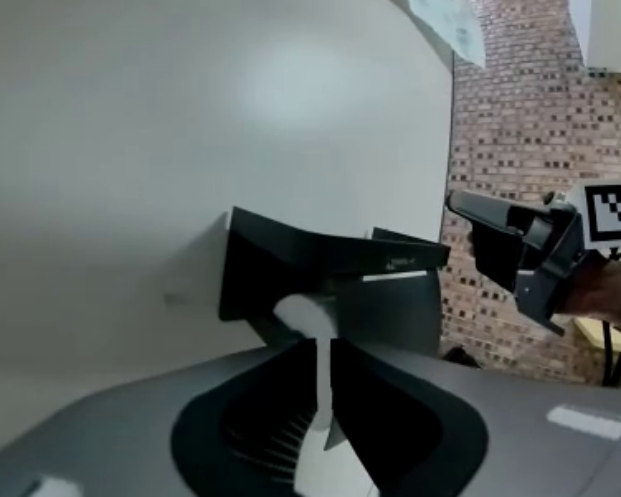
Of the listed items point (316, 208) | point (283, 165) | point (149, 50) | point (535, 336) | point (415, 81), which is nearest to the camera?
point (149, 50)

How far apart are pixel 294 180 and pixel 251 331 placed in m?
0.15

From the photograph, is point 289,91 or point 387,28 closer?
point 289,91

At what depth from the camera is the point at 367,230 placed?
0.991ft

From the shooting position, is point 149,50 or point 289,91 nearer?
point 149,50

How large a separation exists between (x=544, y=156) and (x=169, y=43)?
2195 mm

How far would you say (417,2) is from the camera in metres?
0.28

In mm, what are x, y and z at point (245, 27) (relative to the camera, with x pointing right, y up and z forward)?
(-59, 188, 164)

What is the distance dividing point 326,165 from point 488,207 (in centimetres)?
16.3

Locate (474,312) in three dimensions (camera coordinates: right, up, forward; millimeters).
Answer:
(1325, -552, 1785)

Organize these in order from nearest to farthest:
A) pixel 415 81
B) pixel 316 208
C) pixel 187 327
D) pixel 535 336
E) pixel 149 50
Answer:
pixel 149 50 < pixel 187 327 < pixel 316 208 < pixel 415 81 < pixel 535 336

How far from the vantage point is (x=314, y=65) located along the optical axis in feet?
0.70

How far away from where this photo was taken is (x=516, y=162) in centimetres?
146.9

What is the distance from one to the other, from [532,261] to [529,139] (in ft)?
6.65

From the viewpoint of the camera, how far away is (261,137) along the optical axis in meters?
0.20

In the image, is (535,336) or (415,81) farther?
(535,336)

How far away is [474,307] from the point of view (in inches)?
70.29

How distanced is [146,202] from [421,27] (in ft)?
1.65

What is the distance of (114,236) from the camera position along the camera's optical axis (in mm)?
148

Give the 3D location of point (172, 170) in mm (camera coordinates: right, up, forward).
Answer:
(-100, 54, 163)

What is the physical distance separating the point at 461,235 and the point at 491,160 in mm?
664

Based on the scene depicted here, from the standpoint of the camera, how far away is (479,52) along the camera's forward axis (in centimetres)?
36.5

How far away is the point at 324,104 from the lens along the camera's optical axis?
0.755ft
